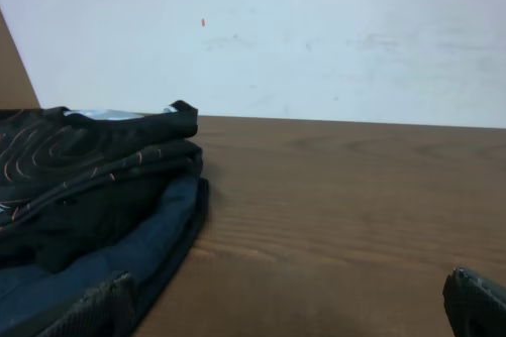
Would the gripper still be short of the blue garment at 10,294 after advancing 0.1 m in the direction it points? no
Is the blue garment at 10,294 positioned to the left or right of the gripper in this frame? left
